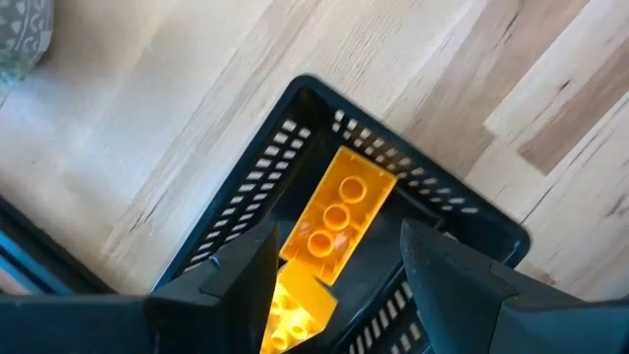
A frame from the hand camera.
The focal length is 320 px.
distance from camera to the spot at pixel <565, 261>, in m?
About 0.172 m
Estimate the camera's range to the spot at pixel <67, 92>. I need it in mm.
About 197 mm
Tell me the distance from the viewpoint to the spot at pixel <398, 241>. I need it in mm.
About 179 mm
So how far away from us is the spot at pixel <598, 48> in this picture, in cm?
About 16.0 cm
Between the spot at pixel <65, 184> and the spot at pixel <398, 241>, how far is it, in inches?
About 8.4 in
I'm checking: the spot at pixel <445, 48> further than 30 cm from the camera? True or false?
False
